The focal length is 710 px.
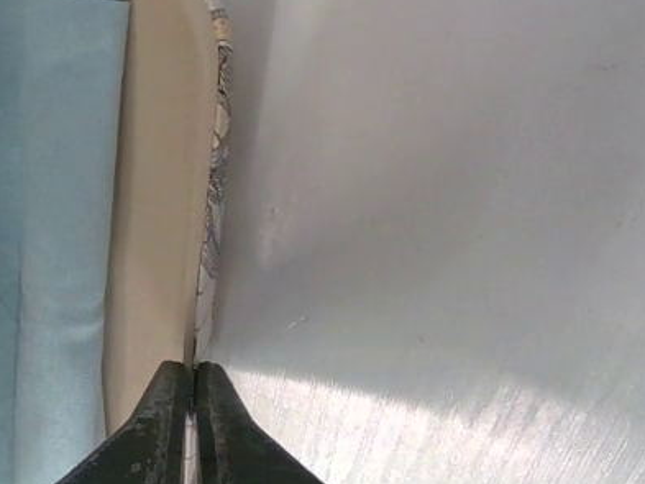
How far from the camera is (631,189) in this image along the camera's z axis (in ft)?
0.388

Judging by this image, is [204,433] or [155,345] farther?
[155,345]

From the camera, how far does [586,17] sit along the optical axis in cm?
11.2

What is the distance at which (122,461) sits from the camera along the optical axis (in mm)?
86

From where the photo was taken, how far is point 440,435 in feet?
0.469

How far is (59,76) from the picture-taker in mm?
127

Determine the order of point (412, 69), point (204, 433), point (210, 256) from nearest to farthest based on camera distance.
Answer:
point (204, 433) → point (412, 69) → point (210, 256)

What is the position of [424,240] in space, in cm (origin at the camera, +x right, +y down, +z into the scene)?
(1.7, 0.0, 13.0)

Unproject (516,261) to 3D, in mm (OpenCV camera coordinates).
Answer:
(32, 4, 127)

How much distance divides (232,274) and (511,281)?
0.174ft

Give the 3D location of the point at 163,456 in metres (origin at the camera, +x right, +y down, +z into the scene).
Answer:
(-0.021, 0.028, 0.089)

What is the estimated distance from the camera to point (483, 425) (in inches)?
5.49

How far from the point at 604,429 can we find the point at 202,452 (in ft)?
0.247

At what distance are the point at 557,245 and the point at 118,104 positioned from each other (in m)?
0.081

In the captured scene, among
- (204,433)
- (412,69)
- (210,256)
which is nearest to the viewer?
(204,433)

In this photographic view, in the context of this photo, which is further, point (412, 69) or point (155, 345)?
point (155, 345)

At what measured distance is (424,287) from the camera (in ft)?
0.438

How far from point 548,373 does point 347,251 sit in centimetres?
4.2

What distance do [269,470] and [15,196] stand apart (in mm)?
82

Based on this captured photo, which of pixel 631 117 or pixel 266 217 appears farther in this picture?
pixel 266 217

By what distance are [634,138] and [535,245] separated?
22mm

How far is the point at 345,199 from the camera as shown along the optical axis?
132mm

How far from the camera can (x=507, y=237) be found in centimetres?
12.6
